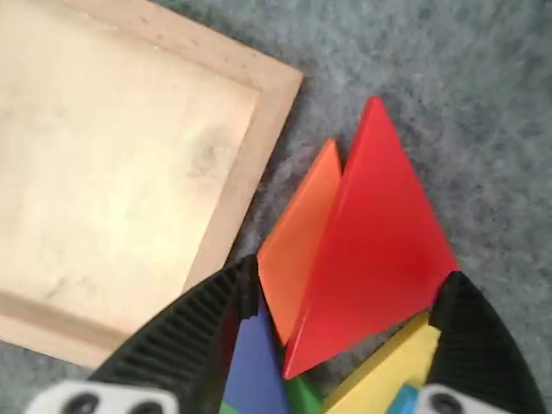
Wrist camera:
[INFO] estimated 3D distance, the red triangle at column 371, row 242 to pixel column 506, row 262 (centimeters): 5.8
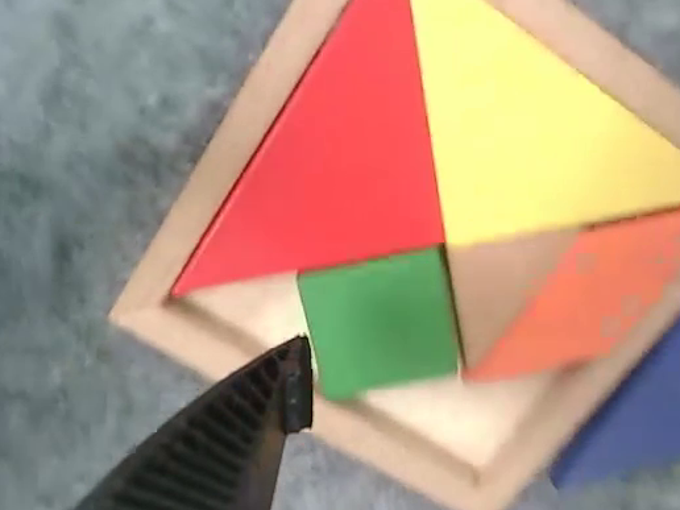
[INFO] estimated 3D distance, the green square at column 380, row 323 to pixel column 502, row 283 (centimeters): 3.3
